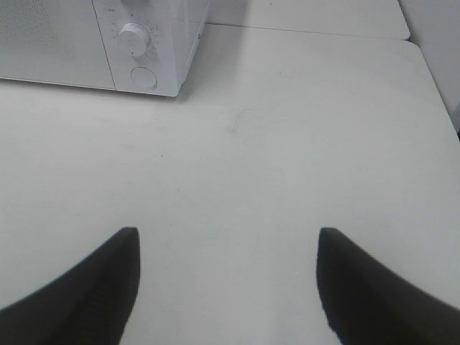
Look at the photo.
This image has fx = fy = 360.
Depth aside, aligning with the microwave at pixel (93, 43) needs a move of 17 cm left and 4 cm up.
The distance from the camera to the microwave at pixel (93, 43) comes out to 47 cm.
